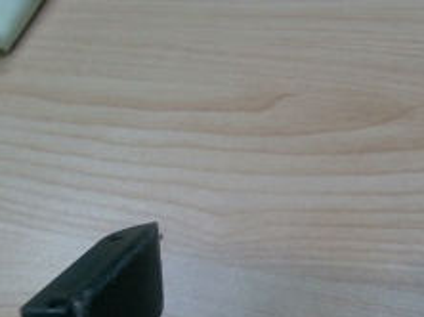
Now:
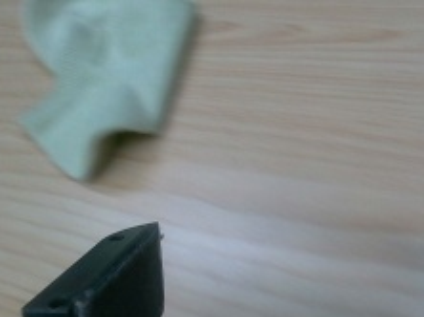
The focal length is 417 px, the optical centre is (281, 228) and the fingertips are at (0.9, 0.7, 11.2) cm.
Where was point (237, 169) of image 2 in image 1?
[80, 75]
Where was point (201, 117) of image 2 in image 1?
[55, 41]
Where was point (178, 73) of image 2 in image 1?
[38, 10]
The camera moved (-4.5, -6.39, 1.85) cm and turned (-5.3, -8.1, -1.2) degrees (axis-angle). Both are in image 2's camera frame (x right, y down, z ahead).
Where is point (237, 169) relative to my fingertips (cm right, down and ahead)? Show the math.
Match in image 1: (80, 75)
Lens distortion: small
Without the rotation = (80, 75) rotated by (5.3, 8.1, 1.2) degrees = (146, 36)
Parallax in y = 36 - 169 = -133 px
Pixels from centre = 36 - 228 = -192 px
Depth = (focal length * move down - pixels from centre * move ahead) / parallax = (417 * (-6.39) - (-192) * 1.85) / (-133) = (-2664.63 - (-355.2)) / (-133) = -2309.43 / (-133) = 17.4 cm
Right of the camera = (x - centre x) * depth / focal length = (237 - 281) * 17.4 / 417 = -1.8 cm
Down from the camera = (y - centre y) * depth / focal length = (169 - 228) * 17.4 / 417 = -2.5 cm
Offset = (right, down, depth) - fingertips = (-1.8, -2.5, 17.4) - (0.9, 0.7, 11.2) = (-2.7, -3.2, 6.2) cm
Between the fingers? no
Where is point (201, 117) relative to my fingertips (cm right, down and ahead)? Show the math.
Match in image 1: (55, 41)
Lens distortion: small
Without the rotation = (55, 41) rotated by (5.3, 8.1, 1.2) degrees = (122, 2)
Parallax in y = 2 - 117 = -115 px
Pixels from centre = 2 - 228 = -226 px
Depth = (focal length * move down - pixels from centre * move ahead) / parallax = (417 * (-6.39) - (-226) * 1.85) / (-115) = (-2664.63 - (-418.1)) / (-115) = -2246.53 / (-115) = 19.5 cm
Right of the camera = (x - centre x) * depth / focal length = (201 - 281) * 19.5 / 417 = -3.7 cm
Down from the camera = (y - centre y) * depth / focal length = (117 - 228) * 19.5 / 417 = -5.2 cm
Offset = (right, down, depth) - fingertips = (-3.7, -5.2, 19.5) - (0.9, 0.7, 11.2) = (-4.6, -5.9, 8.3) cm
Between the fingers? no
